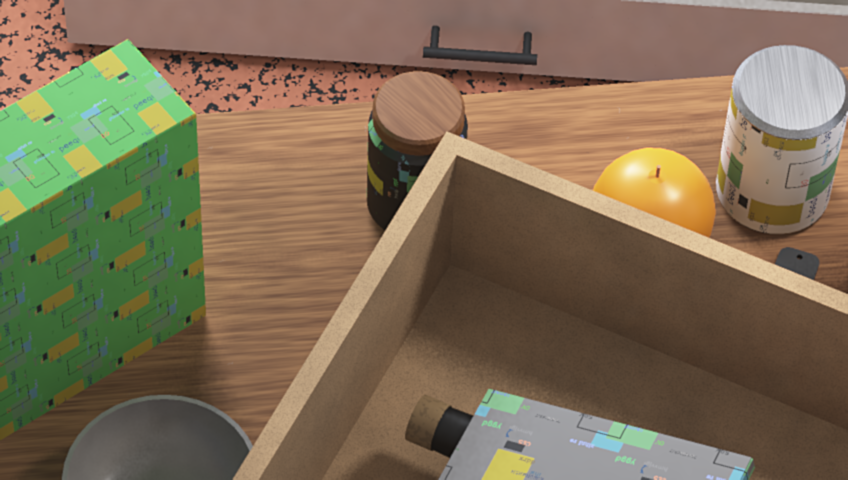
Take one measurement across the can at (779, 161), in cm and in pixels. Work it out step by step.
Actual size ≈ 12.6 cm
Endpoints: (767, 233), (799, 46)
Size in pixels = √((799 − 767)² + (233 − 46)²) = 190 px
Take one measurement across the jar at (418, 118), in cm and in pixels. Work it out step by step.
Actual size ≈ 8.2 cm
Endpoints: (367, 176), (450, 83)
Size in pixels = √((450 − 367)² + (176 − 83)²) = 125 px
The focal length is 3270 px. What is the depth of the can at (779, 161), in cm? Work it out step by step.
Distance from the camera = focal length × actual size / size in pixels = 3270 × 12.6 / 190 = 216.9 cm
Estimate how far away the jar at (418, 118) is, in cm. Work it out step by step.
Distance from the camera = focal length × actual size / size in pixels = 3270 × 8.2 / 125 = 214.5 cm
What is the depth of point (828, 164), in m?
2.06
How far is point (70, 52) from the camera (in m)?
3.15
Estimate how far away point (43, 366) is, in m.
1.97
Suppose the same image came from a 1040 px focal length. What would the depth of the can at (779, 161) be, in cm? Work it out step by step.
Distance from the camera = focal length × actual size / size in pixels = 1040 × 12.6 / 190 = 69.0 cm
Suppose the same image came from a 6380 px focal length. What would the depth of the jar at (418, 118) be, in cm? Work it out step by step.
Distance from the camera = focal length × actual size / size in pixels = 6380 × 8.2 / 125 = 418.5 cm
